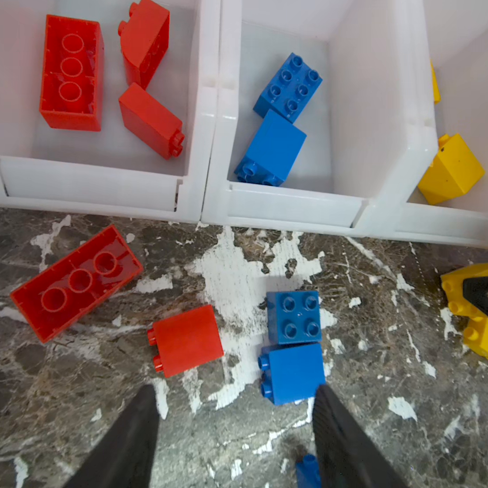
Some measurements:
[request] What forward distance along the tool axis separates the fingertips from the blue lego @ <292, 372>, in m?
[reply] That'd be 0.076 meters.
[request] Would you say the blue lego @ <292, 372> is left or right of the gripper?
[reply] Hmm, right.
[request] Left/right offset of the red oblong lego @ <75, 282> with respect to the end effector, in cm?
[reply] Looks like 9.0 centimeters left.
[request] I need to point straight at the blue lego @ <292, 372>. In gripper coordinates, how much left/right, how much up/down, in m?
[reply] In the gripper's own frame, pointing the fingers straight at the blue lego @ <292, 372> calls for a shift of 0.041 meters right and 0.079 meters down.
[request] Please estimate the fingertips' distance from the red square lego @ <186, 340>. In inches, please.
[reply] It measures 3.8 inches.
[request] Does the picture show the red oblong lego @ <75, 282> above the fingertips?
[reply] Yes.
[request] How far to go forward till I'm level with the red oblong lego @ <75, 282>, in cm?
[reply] About 8.3 centimeters along the axis.
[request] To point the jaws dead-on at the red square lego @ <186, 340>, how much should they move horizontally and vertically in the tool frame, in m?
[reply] The gripper should go 0.028 meters left and 0.052 meters down.
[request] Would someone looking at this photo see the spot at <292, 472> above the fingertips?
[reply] No.
